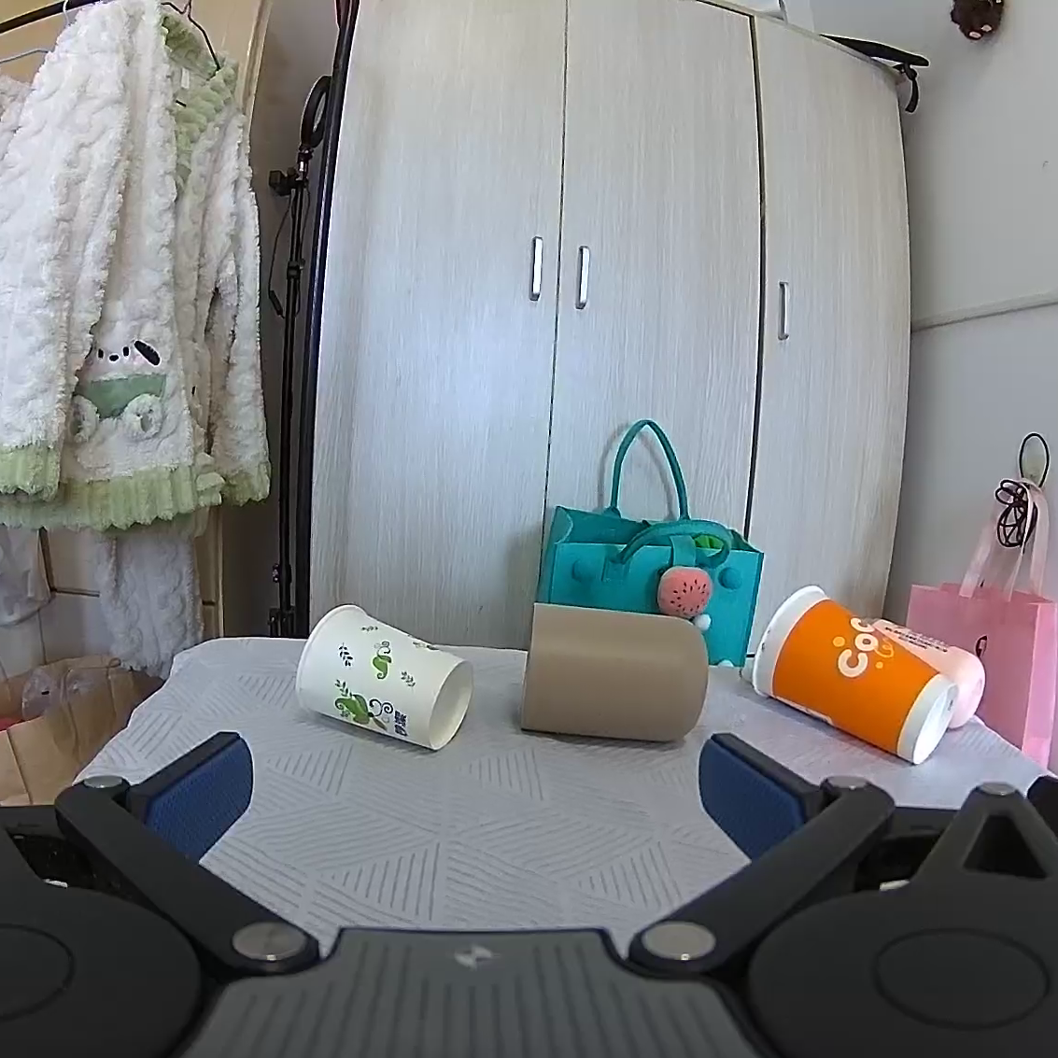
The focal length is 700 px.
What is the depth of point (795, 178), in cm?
96.3
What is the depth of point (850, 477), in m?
1.091
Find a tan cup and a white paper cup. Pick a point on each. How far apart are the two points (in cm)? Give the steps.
Tan cup: pixel (628, 676), depth: about 37.4 cm
White paper cup: pixel (369, 676), depth: about 36.0 cm
Offset in the image plane: about 14.0 cm
Depth offset = 37.4 - 36.0 = 1.4 cm
Total distance = sqrt(offset in the image plane^2 + depth offset^2) = sqrt(14.0^2 + 1.4^2) = 14.1 cm
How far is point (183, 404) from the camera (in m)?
0.689
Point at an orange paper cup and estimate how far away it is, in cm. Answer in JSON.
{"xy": [825, 659], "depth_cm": 40.9}
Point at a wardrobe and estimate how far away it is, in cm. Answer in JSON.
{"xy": [598, 217], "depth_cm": 94.7}
